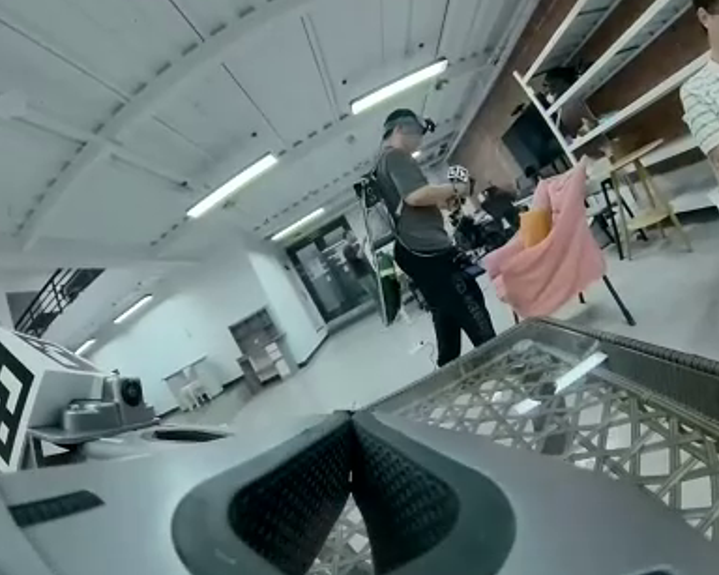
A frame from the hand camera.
### Please report the distance between the lens and pixel x=240, y=137. Report lengths in m. Just the number.
2.75

### Please report the distance between the lens and pixel x=343, y=139. Report lengths in m. Just the number.
3.85

### Please report the distance between the lens and pixel x=255, y=70. Report lengths in m. Just the number.
1.98

### Please report the distance between the lens and pixel x=422, y=384. Report lengths in m. Just the number.
0.47

### Please report the distance between the lens and pixel x=124, y=330. Report lengths in m. Just the number.
4.54

### Please report the distance between the lens and pixel x=272, y=53. Report lengths in m. Just the number.
1.90

